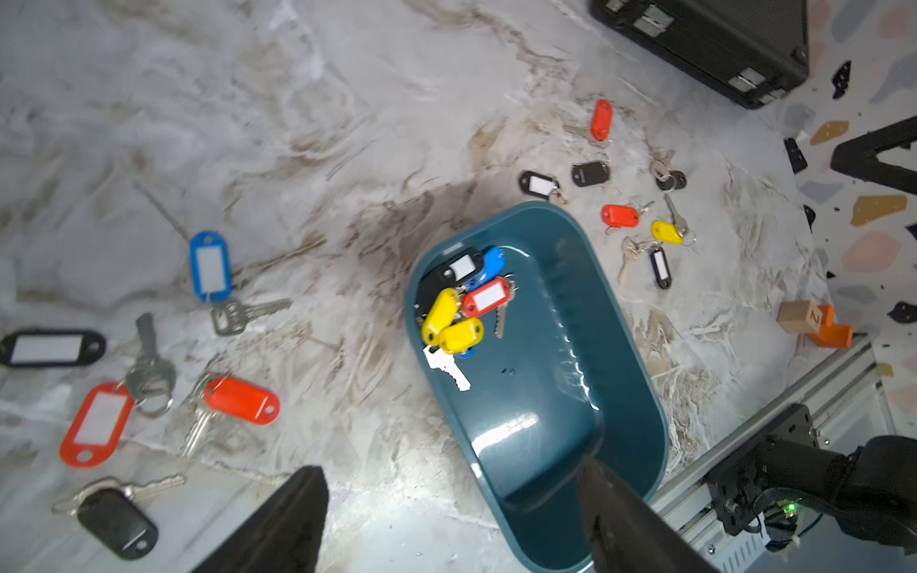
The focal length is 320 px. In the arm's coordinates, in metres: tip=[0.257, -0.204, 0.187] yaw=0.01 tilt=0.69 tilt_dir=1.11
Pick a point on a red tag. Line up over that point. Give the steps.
Red tag: pixel (93, 434)
Where the gripper would land: (377, 394)
Error right in the image: about -0.163 m
Error up in the image: about -0.009 m
Image right, in the arm's axes = (cos(yaw), sin(yaw)) = (cos(0.01), sin(0.01)) = (1.000, 0.010)
Image up, in the arm's axes = (-sin(yaw), cos(yaw)) = (-0.010, 1.000)
Move = error right * image right + error up * image up = -0.163 * (1.000, 0.010) + (-0.009) * (-0.010, 1.000) = (-0.163, -0.011) m
Goal = tip + move = (0.257, -0.204) + (-0.163, -0.011) = (0.094, -0.215) m
Distance to move = sqrt((-0.163)^2 + (-0.011)^2) = 0.163 m
Lined up before moving (within 0.02 m)? 0.163 >= 0.02, so no
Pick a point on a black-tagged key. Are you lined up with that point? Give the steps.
Black-tagged key: pixel (110, 516)
Where the gripper would land: (377, 394)
Error right in the image: about -0.161 m
Error up in the image: about -0.059 m
Image right, in the arm's axes = (cos(yaw), sin(yaw)) = (cos(0.01), sin(0.01)) = (1.000, 0.010)
Image up, in the arm's axes = (-sin(yaw), cos(yaw)) = (-0.010, 1.000)
Move = error right * image right + error up * image up = -0.161 * (1.000, 0.010) + (-0.059) * (-0.010, 1.000) = (-0.160, -0.061) m
Goal = tip + move = (0.257, -0.204) + (-0.160, -0.061) = (0.097, -0.265) m
Distance to move = sqrt((-0.160)^2 + (-0.061)^2) = 0.171 m
Lined up (within 0.02 m)? 0.171 >= 0.02, so no
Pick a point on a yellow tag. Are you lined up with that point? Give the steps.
Yellow tag: pixel (666, 233)
Where the gripper would land: (377, 394)
Error right in the image: about 0.329 m
Error up in the image: about 0.158 m
Image right, in the arm's axes = (cos(yaw), sin(yaw)) = (cos(0.01), sin(0.01)) = (1.000, 0.010)
Image up, in the arm's axes = (-sin(yaw), cos(yaw)) = (-0.010, 1.000)
Move = error right * image right + error up * image up = 0.329 * (1.000, 0.010) + 0.158 * (-0.010, 1.000) = (0.327, 0.161) m
Goal = tip + move = (0.257, -0.204) + (0.327, 0.161) = (0.584, -0.043) m
Distance to move = sqrt(0.327^2 + 0.161^2) = 0.364 m
Lined up (within 0.02 m)? 0.364 >= 0.02, so no
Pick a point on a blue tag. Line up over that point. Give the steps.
Blue tag: pixel (208, 245)
Where the gripper would land: (377, 394)
Error right in the image: about -0.121 m
Error up in the image: about 0.103 m
Image right, in the arm's axes = (cos(yaw), sin(yaw)) = (cos(0.01), sin(0.01)) = (1.000, 0.010)
Image up, in the arm's axes = (-sin(yaw), cos(yaw)) = (-0.010, 1.000)
Move = error right * image right + error up * image up = -0.121 * (1.000, 0.010) + 0.103 * (-0.010, 1.000) = (-0.122, 0.102) m
Goal = tip + move = (0.257, -0.204) + (-0.122, 0.102) = (0.135, -0.102) m
Distance to move = sqrt((-0.122)^2 + 0.102^2) = 0.159 m
Lined up before moving (within 0.02 m)? 0.159 >= 0.02, so no
